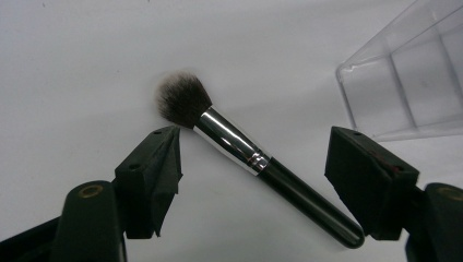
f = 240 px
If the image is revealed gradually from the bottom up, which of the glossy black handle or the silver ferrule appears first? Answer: The glossy black handle.
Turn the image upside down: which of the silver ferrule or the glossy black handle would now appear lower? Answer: The silver ferrule.
